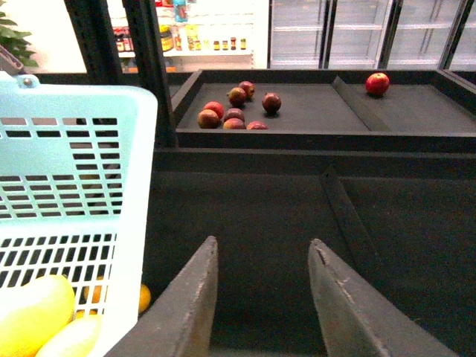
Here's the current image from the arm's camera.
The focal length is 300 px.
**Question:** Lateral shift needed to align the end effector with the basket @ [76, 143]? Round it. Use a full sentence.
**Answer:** The lateral move that lines the hand up with the basket @ [76, 143] is 20 centimetres left.

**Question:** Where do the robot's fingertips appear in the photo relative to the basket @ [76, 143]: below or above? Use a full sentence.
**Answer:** In the photo, the robot's fingertips are below the basket @ [76, 143].

